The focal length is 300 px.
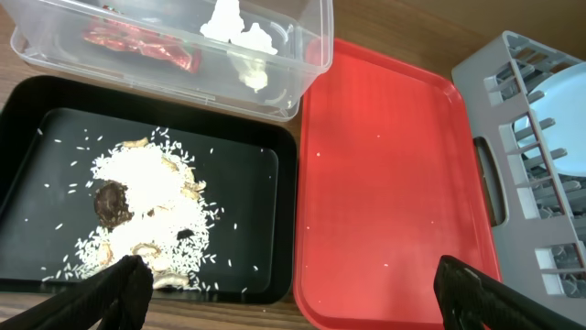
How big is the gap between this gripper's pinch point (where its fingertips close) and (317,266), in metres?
0.252

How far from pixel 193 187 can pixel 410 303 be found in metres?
0.287

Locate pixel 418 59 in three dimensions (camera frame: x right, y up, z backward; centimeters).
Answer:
(22.9, 19.5, -53.9)

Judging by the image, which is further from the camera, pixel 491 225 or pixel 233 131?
pixel 491 225

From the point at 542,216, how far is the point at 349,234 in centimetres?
27.6

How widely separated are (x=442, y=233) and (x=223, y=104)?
0.340 meters

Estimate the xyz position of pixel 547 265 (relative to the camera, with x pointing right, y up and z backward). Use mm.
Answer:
(331, -129, -383)

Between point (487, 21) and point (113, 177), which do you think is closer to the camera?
point (113, 177)

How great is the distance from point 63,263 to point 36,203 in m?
0.061

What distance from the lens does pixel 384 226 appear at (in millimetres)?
380

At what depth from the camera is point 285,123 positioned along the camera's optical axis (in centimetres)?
39.2

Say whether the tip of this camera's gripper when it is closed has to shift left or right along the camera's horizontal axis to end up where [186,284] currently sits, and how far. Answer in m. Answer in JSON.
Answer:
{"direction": "left", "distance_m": 0.101}

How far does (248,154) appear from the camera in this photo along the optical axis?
1.167ft

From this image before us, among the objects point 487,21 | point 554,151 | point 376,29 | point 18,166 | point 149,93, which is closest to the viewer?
point 18,166

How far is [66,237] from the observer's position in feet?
0.867

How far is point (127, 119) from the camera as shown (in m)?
0.321

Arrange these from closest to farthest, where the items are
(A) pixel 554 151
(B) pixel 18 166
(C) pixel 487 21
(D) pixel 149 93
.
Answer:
(B) pixel 18 166, (D) pixel 149 93, (A) pixel 554 151, (C) pixel 487 21

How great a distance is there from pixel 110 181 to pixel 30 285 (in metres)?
0.102

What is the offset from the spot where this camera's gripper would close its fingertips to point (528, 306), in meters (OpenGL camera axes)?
(0.051, 0.004, 0.033)

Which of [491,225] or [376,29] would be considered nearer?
[491,225]

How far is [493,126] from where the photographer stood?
18.66 inches

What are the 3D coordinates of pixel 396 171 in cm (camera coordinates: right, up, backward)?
(14.7, -0.8, -42.2)

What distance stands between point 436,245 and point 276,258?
0.225 m

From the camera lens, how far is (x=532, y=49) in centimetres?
52.0

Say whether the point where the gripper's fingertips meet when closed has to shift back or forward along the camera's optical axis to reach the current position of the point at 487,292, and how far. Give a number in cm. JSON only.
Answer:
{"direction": "back", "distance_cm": 2.6}

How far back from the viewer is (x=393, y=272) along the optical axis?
36.1 cm

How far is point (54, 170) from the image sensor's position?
281 mm
